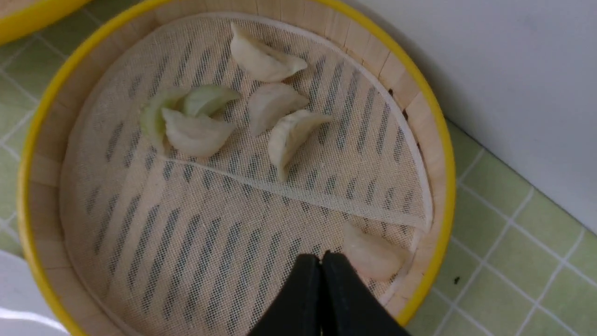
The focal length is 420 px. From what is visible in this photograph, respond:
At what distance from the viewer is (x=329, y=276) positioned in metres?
0.099

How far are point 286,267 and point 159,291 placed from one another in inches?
3.17

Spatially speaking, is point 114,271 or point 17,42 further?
point 17,42

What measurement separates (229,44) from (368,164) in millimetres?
129

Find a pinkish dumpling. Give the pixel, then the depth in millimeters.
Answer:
(373, 254), 273 millimeters

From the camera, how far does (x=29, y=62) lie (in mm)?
318

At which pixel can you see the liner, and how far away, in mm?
[298,196], 284 mm

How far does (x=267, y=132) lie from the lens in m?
0.294

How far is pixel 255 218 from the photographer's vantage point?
0.281 m

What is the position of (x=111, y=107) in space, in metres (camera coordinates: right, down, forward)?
(-0.128, -0.044, 0.277)

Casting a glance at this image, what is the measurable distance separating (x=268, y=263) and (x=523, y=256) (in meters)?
0.192

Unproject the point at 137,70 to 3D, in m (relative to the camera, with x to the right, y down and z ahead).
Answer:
(-0.113, -0.070, 0.283)

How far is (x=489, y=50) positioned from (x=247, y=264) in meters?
0.205

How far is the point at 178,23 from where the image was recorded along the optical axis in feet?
0.946

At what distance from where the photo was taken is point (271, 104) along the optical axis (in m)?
0.293

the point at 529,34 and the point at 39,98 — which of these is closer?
the point at 529,34

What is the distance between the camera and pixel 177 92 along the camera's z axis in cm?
28.9

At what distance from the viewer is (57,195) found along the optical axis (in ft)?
0.826
